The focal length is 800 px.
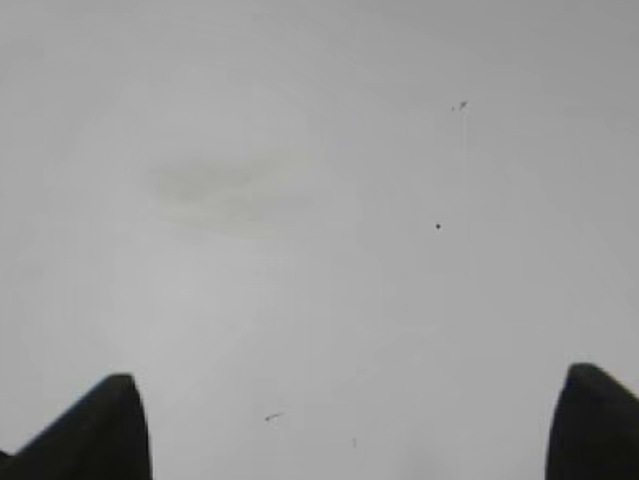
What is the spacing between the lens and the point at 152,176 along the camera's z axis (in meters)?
0.318

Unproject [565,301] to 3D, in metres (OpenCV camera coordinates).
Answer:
(0.092, 0.023, 0.294)

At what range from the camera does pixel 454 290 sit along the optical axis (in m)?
0.297

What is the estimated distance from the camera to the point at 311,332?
0.971 feet

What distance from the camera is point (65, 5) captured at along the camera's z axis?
342 mm

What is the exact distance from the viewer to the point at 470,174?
311 mm

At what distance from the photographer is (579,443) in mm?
104

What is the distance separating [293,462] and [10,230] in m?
0.141

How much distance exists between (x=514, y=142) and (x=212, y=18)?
0.439ft

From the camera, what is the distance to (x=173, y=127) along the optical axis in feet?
1.062

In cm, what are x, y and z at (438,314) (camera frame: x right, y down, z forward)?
(4.4, 2.8, 29.5)

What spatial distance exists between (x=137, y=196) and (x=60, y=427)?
0.222 metres

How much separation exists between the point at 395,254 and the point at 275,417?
76mm

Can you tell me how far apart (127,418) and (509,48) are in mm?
260

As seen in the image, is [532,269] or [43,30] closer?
[532,269]

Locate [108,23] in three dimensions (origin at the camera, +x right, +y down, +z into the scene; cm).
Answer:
(-8.7, -8.9, 33.9)

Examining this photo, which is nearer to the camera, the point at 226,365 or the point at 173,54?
the point at 226,365

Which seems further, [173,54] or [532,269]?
[173,54]

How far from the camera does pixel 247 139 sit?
321 mm

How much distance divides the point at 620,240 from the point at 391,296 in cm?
9.0

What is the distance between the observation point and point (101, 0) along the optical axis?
34.2 cm
